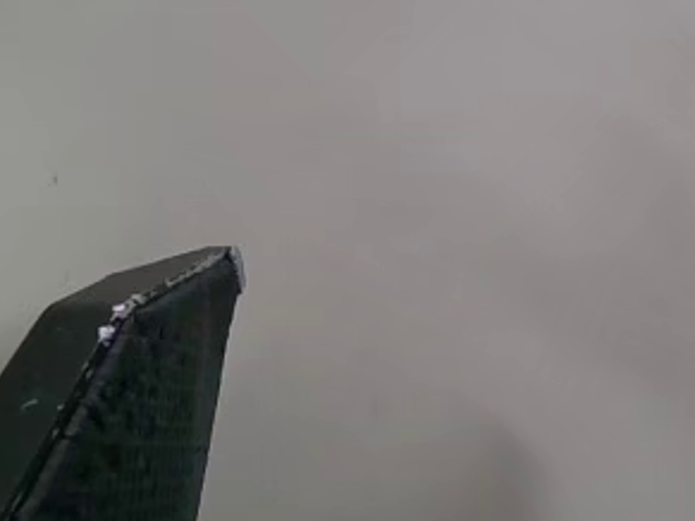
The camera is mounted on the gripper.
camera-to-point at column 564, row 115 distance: 15.3 centimetres
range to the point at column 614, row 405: 13.4 centimetres
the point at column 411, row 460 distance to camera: 11.8 centimetres
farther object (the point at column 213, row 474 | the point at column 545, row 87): the point at column 545, row 87
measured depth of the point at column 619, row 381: 13.6 centimetres
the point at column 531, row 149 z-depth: 14.7 centimetres
